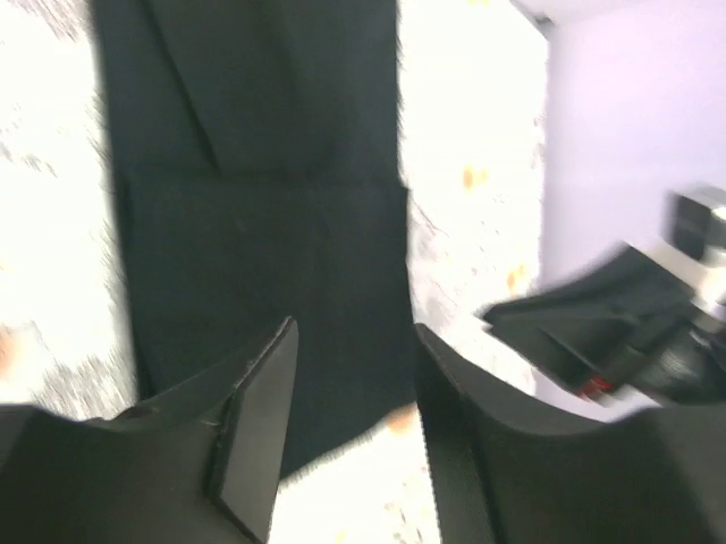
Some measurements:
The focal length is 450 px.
Quick one: depth of the point at x=616, y=438 (centimetres)? Return JSON.
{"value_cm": 3.8}
How far does the point at x=411, y=230 lie from the point of view of this shot (centimetres)? Return JSON.
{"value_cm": 41.2}
in the picture how much farther away the point at x=663, y=331 is than the point at x=194, y=436
[centimetres] Return JSON.
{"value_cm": 21.2}
Estimate the camera's range to the point at x=338, y=239. [centimetres] Return JSON.
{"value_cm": 33.3}
Depth check: which is nearer the camera, the point at x=415, y=236 or the point at x=573, y=74? Return JSON.
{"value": "point at x=415, y=236"}
The point at x=338, y=239 is how far from the point at x=194, y=436 (centimetres)? Return JSON.
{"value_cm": 27.5}
